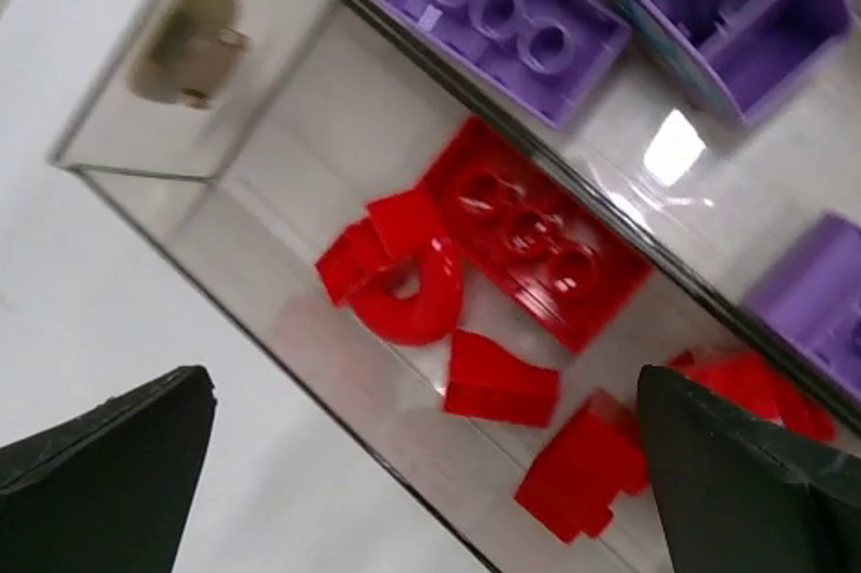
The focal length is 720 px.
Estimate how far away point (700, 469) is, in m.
0.114
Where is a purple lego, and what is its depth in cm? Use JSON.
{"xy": [488, 4], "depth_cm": 18.8}
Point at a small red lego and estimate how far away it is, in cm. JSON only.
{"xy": [491, 385], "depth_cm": 20.1}
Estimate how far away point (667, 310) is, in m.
0.204
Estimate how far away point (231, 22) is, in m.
0.199
